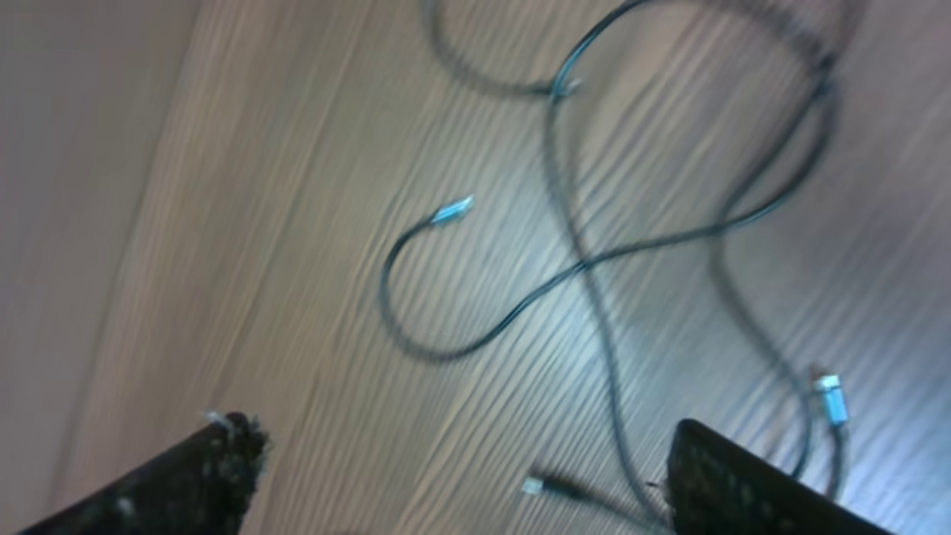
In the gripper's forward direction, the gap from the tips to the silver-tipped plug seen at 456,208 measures 0.276 meters.
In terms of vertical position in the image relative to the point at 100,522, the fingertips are further up.
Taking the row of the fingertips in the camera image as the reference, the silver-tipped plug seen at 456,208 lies above it.
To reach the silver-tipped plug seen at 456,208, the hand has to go left.
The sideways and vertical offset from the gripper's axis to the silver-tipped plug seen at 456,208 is 0.012 meters to the left and 0.041 meters down.
